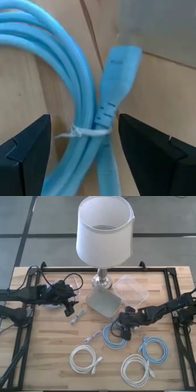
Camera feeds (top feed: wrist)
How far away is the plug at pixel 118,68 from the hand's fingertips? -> approximately 3.6 centimetres
